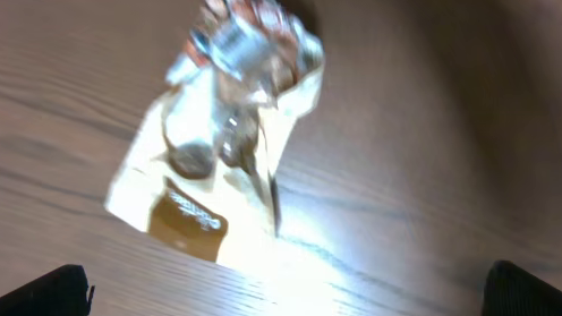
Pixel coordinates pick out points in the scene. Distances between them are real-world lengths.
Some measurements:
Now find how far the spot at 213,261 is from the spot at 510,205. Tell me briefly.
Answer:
approx 25.4 cm
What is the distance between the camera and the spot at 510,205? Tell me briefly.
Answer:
Somewhere near 31.5 cm.
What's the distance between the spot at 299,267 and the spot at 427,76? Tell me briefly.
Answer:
19.5 cm
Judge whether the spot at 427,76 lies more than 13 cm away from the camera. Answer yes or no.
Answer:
Yes.
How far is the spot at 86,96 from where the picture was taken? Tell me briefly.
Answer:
About 31.5 cm.
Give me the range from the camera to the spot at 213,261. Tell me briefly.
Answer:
Roughly 31.3 cm from the viewpoint.
